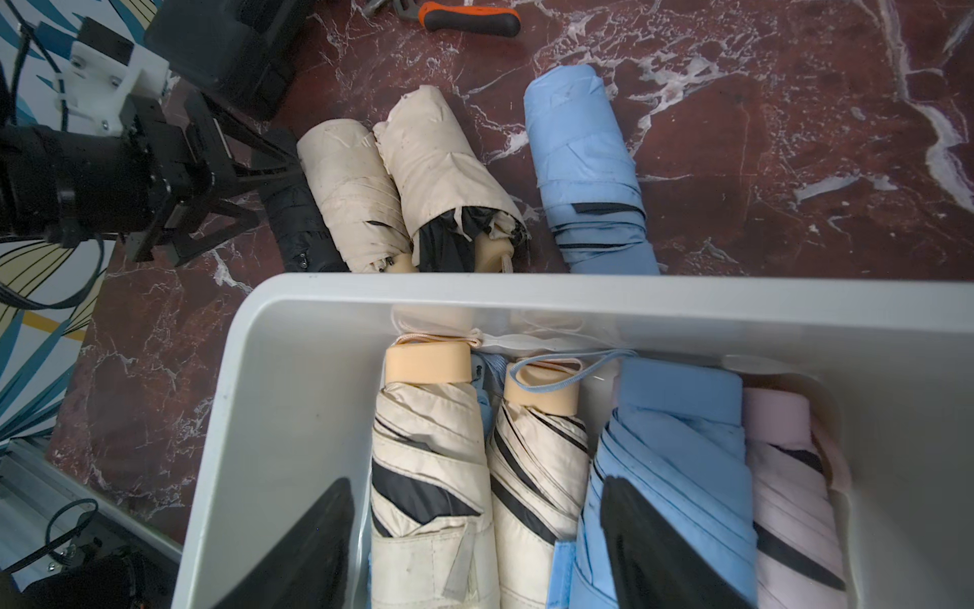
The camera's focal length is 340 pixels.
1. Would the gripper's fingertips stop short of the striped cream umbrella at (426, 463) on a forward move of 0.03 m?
Yes
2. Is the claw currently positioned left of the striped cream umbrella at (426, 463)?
No
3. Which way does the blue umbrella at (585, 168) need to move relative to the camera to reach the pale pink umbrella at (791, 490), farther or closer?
Closer
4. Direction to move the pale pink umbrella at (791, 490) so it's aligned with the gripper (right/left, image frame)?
Left
